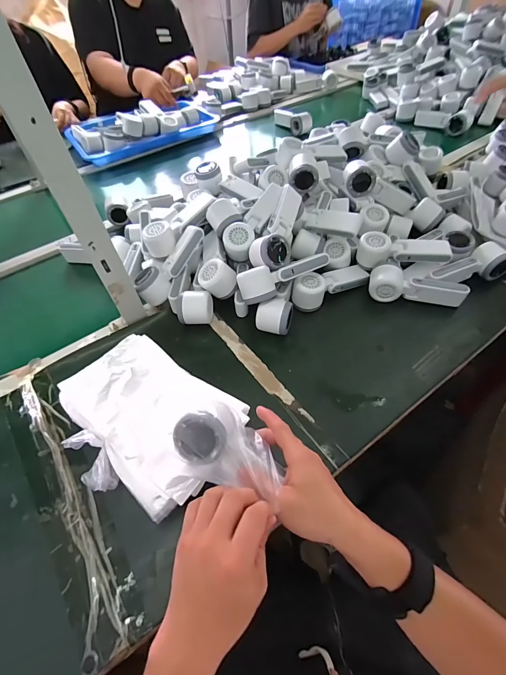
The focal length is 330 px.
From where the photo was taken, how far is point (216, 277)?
22.18 inches

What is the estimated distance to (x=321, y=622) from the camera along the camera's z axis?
465 millimetres

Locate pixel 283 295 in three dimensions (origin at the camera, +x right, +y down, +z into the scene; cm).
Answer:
(5.5, -7.4, 58.3)

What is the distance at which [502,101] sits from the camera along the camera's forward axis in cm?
100.8

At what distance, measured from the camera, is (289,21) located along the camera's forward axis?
153.2 cm

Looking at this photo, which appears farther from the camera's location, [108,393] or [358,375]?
[358,375]

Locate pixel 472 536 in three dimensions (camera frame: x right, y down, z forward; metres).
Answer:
(0.427, 0.388, 0.632)

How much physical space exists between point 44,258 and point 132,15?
4.336 feet

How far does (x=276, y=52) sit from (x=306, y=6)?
0.671ft

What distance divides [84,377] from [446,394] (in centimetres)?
128.4

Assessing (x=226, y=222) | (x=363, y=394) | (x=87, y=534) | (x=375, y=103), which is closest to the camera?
(x=87, y=534)

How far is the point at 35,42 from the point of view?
124.7 centimetres

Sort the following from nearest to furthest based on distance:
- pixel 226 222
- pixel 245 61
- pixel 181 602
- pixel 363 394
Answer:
pixel 181 602, pixel 363 394, pixel 226 222, pixel 245 61

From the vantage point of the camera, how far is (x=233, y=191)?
690 mm

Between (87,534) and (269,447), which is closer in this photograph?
(269,447)

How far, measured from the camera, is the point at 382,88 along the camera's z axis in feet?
3.962

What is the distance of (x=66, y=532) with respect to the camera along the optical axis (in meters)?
0.409

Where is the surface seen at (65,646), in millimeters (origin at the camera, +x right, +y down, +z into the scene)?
(-198, 327, 343)

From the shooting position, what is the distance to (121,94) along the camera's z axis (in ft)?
4.224

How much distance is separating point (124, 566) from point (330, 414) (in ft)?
1.068

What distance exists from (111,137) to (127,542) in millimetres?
1124

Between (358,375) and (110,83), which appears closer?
(358,375)

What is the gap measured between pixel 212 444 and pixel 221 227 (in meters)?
0.415
